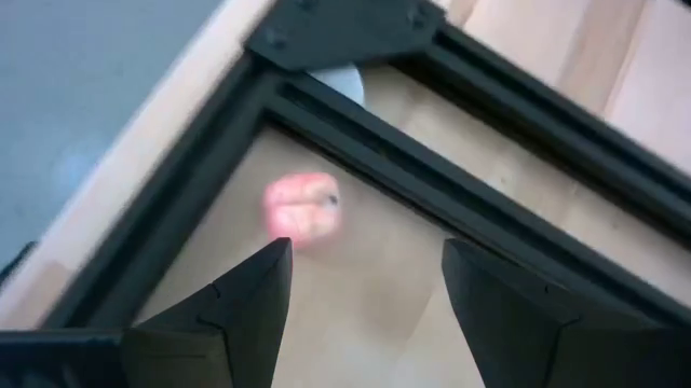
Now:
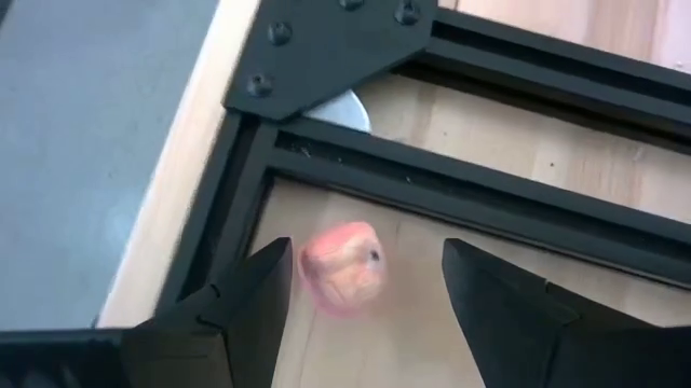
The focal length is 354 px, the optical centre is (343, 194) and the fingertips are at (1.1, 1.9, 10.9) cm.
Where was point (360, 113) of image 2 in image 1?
[358, 87]
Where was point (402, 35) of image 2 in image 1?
[408, 32]
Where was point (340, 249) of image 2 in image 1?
[303, 188]
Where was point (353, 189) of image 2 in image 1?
[339, 151]
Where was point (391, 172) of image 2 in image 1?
[374, 146]
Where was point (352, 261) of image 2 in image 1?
[312, 200]
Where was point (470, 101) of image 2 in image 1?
[451, 108]
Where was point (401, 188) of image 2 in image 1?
[381, 162]
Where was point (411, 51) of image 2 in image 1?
[413, 49]
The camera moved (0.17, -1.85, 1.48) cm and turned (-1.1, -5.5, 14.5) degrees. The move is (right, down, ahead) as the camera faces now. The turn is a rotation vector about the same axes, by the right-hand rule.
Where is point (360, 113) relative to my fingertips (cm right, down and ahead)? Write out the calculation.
In image 1: (358, 87)
Lens distortion: small
Without the rotation = (358, 87) rotated by (1.1, 5.5, -14.5) degrees = (364, 74)
Disparity in y = 74 - 113 = -39 px
Pixels from centre = 74 - 194 = -120 px
Depth = (focal length * move down - pixels from centre * move ahead) / disparity = (354 * (-1.85) - (-120) * 1.48) / (-39) = (-654.9 - (-177.6)) / (-39) = -477.3 / (-39) = 12.2 cm
Right of the camera = (x - centre x) * depth / focal length = (360 - 343) * 12.2 / 354 = 0.6 cm
Down from the camera = (y - centre y) * depth / focal length = (113 - 194) * 12.2 / 354 = -2.8 cm
Offset = (right, down, depth) - fingertips = (0.6, -2.8, 12.2) - (1.1, 1.9, 10.9) = (-0.5, -4.7, 1.3) cm
Between the fingers? no
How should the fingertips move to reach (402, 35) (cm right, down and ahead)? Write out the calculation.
In image 1: (408, 32)
Lens distortion: small
Without the rotation = (408, 32) rotated by (1.1, 5.5, -14.5) degrees = (399, 5)
Disparity in y = 5 - 35 = -30 px
Pixels from centre = 5 - 194 = -189 px
Depth = (focal length * move down - pixels from centre * move ahead) / disparity = (354 * (-1.85) - (-189) * 1.48) / (-30) = (-654.9 - (-279.72)) / (-30) = -375.18 / (-30) = 12.5 cm
Right of the camera = (x - centre x) * depth / focal length = (402 - 343) * 12.5 / 354 = 2.1 cm
Down from the camera = (y - centre y) * depth / focal length = (35 - 194) * 12.5 / 354 = -5.6 cm
Offset = (right, down, depth) - fingertips = (2.1, -5.6, 12.5) - (1.1, 1.9, 10.9) = (1.0, -7.5, 1.6) cm
Between the fingers? no
